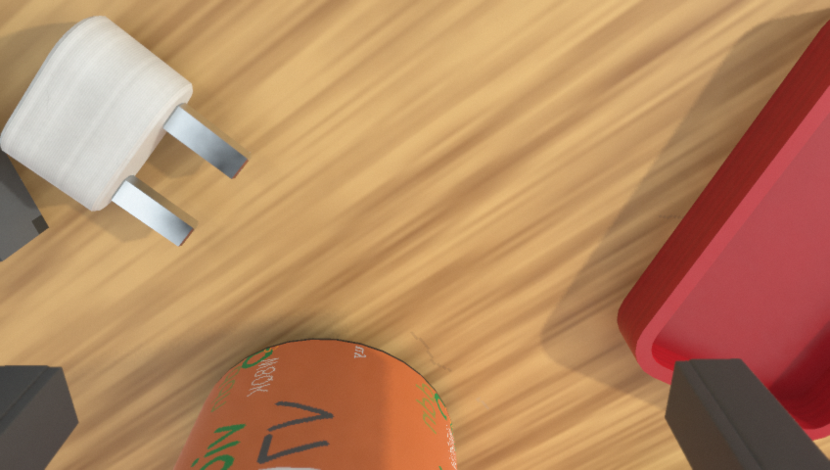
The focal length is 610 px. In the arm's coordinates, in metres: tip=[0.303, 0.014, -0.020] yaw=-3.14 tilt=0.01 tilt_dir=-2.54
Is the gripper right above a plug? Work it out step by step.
Plug: pixel (112, 124)
Going straight down, the gripper lands at: (381, 262)
Offset right in the image ≈ -0.052 m
Offset up in the image ≈ 0.042 m
Image right, in the arm's axes = (cos(yaw), sin(yaw)) = (cos(-3.14), sin(-3.14)) = (-1.000, -0.002)
Image up, in the arm's axes = (-sin(yaw), cos(yaw)) = (0.002, -1.000)
Move = offset right * image right + offset up * image up = -0.052 * (-1.000, -0.002) + 0.042 * (0.002, -1.000) = (0.052, -0.042) m
Goal = tip + move = (0.303, 0.014) + (0.052, -0.042) = (0.355, -0.028) m
Distance to move = sqrt(0.052^2 + (-0.042)^2) = 0.067 m
Lined up (within 0.02 m)? 0.067 >= 0.02, so no
